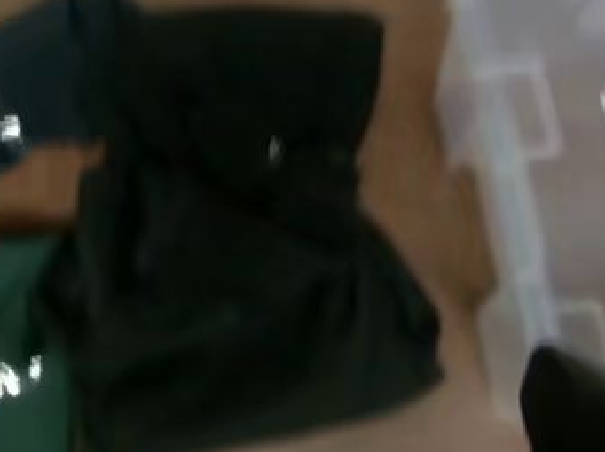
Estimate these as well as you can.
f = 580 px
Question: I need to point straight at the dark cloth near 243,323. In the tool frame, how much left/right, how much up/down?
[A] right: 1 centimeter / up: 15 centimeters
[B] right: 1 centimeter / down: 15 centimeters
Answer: [B]

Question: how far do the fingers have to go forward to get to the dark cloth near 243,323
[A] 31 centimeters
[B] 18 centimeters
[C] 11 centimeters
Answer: [B]

